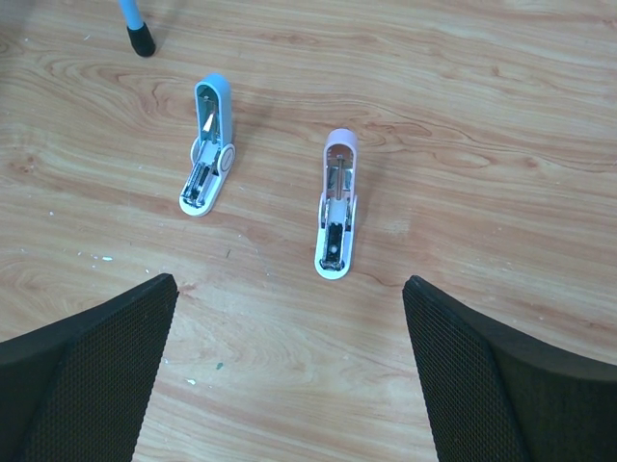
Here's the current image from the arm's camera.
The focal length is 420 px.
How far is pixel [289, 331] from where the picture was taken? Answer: Roughly 32.1 centimeters.
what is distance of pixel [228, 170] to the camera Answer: Roughly 34.9 centimeters.
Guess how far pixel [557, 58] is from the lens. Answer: Roughly 34.0 centimeters.
